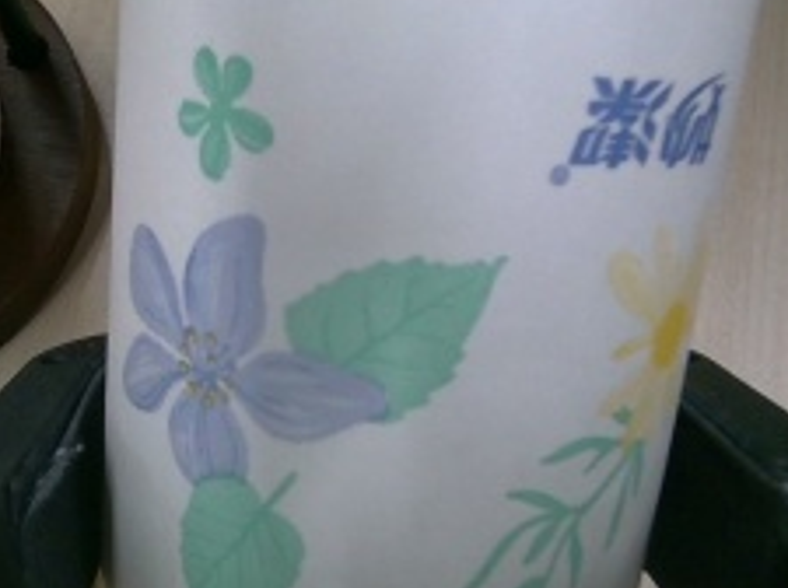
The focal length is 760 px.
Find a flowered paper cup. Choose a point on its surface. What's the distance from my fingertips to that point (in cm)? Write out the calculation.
Where the fingertips would meet: at (352, 386), depth ≈ 11.4 cm
Flowered paper cup: at (429, 96), depth ≈ 4.5 cm
Ahead = object depth - fingertip depth = 4.5 - 11.4 = -6.9 cm
Right of the fingertips ≈ -0.1 cm
Down from the fingertips ≈ -2.2 cm
Straight-line distance = sqrt(ahead^2 + right^2 + down^2) = sqrt((-6.9)^2 + (-0.1)^2 + (-2.2)^2) = 7.2 cm
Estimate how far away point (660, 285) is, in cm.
5.4
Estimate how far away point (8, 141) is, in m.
0.155
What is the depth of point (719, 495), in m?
0.067
